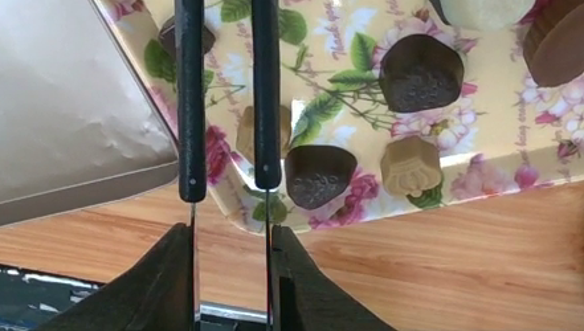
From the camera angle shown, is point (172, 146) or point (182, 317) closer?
point (182, 317)

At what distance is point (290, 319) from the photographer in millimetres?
86

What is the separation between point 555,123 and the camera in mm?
255

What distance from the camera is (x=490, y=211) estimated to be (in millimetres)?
299

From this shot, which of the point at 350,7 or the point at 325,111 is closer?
the point at 350,7

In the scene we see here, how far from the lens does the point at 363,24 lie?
0.726 feet

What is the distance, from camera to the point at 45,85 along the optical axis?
245mm

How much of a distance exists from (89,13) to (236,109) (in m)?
0.073

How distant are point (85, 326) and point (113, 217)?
24.3 cm

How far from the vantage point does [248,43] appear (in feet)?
0.750

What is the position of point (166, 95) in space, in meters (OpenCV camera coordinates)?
(-0.053, -0.029, 0.236)

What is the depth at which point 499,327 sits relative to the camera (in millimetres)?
375

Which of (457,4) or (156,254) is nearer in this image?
(156,254)

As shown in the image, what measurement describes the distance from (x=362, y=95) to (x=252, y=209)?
86mm

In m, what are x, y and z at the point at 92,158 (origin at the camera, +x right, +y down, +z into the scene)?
(-0.099, -0.004, 0.276)

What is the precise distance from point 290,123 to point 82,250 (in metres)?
0.161

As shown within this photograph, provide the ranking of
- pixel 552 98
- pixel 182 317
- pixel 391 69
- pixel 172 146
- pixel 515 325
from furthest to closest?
pixel 515 325 > pixel 172 146 > pixel 552 98 > pixel 391 69 > pixel 182 317

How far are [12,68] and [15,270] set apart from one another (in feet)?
0.539

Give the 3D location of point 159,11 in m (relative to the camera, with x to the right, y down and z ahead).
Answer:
(-0.052, -0.061, 0.221)

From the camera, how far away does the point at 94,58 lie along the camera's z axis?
235 millimetres

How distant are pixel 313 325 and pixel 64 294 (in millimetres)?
329

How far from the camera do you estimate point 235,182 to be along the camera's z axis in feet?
0.922

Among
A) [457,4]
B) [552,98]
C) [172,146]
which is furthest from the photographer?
[172,146]
